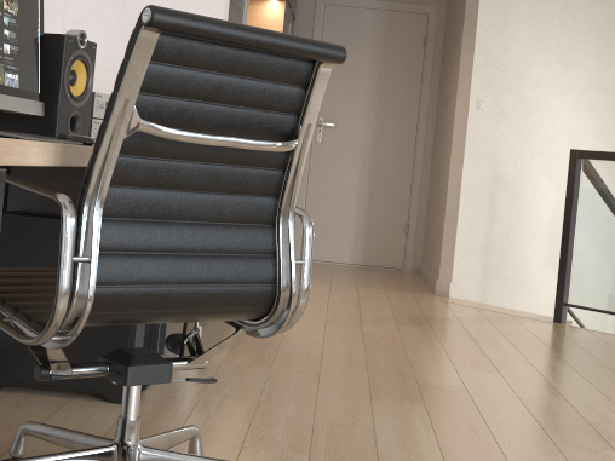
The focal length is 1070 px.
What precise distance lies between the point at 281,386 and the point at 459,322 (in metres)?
2.29

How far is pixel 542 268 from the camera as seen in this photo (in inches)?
302

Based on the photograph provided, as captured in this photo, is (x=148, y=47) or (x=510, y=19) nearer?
(x=148, y=47)

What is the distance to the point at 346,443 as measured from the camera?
118 inches

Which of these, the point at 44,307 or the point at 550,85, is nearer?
the point at 44,307

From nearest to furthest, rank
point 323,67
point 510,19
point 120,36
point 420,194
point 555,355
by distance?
point 323,67
point 120,36
point 555,355
point 510,19
point 420,194

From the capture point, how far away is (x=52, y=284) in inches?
86.4

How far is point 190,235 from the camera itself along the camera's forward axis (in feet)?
6.64

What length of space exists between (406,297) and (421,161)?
2.04 metres

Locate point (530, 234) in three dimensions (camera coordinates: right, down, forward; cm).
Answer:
(157, 2, 754)

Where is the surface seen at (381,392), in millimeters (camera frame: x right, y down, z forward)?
(258, 559, 3737)

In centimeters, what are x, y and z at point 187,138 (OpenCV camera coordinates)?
(-21, -16, 188)

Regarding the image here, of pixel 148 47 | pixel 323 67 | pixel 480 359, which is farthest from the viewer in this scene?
pixel 480 359

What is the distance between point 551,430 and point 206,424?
1.11 meters

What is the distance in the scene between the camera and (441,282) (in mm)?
7036

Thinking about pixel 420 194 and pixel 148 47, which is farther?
pixel 420 194

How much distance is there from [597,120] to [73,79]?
5.52 metres

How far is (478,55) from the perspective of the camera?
22.8ft

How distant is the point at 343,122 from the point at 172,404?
18.1 ft

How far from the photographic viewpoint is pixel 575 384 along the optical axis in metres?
4.26

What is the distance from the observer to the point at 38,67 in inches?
123

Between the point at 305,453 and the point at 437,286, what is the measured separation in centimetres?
429

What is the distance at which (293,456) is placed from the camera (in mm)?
2813
